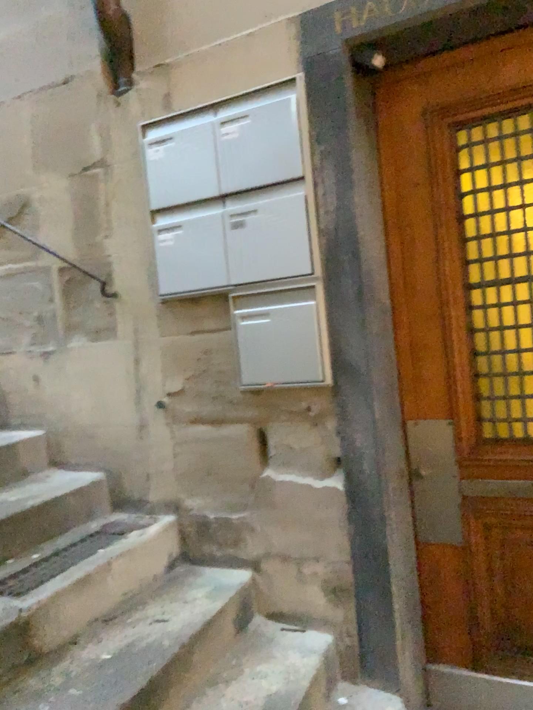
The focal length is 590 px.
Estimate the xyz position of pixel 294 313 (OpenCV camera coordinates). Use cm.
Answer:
(9, -11, 189)

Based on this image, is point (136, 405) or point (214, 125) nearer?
point (214, 125)

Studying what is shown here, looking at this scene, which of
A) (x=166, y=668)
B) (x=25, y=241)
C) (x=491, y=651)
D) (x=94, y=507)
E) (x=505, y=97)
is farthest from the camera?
(x=25, y=241)

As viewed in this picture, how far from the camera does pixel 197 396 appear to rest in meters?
2.12

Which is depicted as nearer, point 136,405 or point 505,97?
point 505,97

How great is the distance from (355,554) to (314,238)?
996 millimetres

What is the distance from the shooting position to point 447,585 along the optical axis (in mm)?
1979

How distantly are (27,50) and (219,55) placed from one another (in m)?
0.97

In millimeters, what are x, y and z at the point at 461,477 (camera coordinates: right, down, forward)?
(632, 420, 1918)

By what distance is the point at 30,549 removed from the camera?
1.88 m

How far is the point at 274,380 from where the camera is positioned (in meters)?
1.92

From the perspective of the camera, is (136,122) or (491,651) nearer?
(491,651)

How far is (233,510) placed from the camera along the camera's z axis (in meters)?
2.09

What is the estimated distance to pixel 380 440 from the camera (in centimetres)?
185

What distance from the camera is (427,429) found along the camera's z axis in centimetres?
195

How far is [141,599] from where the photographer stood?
186cm

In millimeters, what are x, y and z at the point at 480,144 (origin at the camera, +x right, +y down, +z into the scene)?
(659, -623, 1821)

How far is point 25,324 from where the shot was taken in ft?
8.36

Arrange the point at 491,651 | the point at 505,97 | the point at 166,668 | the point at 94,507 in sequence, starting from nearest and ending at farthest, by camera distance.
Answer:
1. the point at 166,668
2. the point at 505,97
3. the point at 491,651
4. the point at 94,507

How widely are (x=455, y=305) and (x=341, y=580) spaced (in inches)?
37.4

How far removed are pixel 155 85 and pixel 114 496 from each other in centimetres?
155

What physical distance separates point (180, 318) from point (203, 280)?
0.20 meters

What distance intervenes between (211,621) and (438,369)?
1048mm
